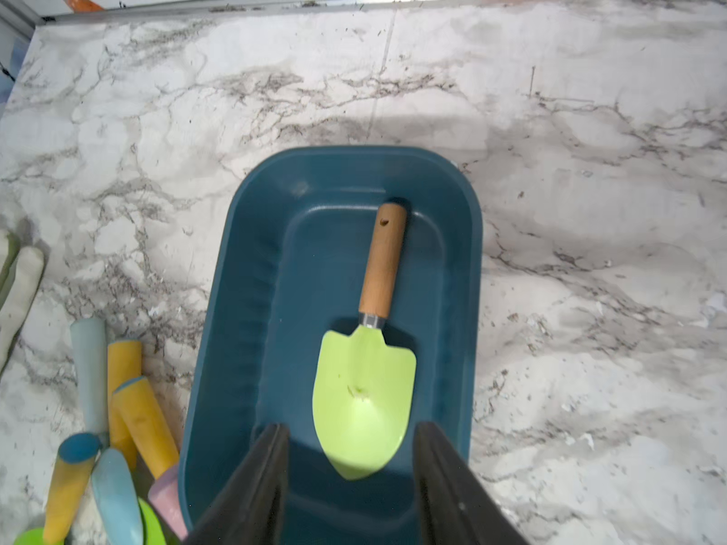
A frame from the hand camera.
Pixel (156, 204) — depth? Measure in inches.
11.8

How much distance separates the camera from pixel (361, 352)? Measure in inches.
8.6

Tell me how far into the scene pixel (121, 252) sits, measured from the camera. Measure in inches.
11.7

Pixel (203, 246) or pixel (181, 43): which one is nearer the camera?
pixel (203, 246)

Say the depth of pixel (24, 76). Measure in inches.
14.8

